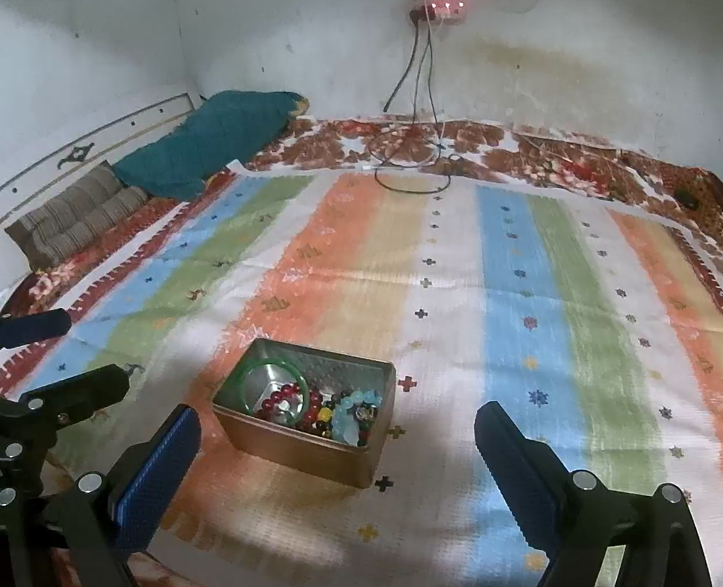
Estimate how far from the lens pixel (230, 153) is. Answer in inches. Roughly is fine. It's roughly 35 in from the lens.
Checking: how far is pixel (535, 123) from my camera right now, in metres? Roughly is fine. It's 0.93 m away.
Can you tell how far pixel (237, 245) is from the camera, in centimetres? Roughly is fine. I'd estimate 60 cm.
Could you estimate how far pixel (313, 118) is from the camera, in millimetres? Its depth is about 1117 mm.
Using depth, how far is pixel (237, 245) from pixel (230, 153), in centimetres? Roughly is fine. About 46 cm.
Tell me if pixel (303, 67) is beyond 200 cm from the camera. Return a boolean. False
